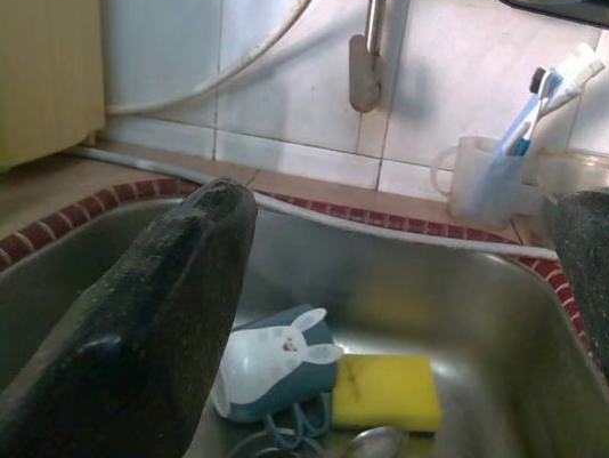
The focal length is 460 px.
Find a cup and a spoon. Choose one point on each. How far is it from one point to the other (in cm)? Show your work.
Cup: at (273, 362), depth ~ 36.8 cm
Spoon: at (367, 440), depth ~ 38.3 cm
Offset in the image plane ~ 10.4 cm
Depth offset = 38.3 - 36.8 = 1.5 cm
Total distance = sqrt(offset in the image plane**2 + depth offset**2) = sqrt(10.4**2 + 1.5**2) = 10.5 cm
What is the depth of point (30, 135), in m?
0.376
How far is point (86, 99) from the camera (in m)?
0.448
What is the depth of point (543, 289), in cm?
38.5
